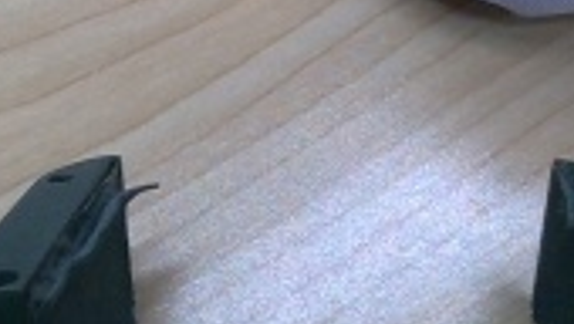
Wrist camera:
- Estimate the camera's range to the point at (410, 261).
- 111 mm
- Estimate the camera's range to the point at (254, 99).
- 126 mm
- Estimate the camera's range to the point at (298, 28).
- 134 mm
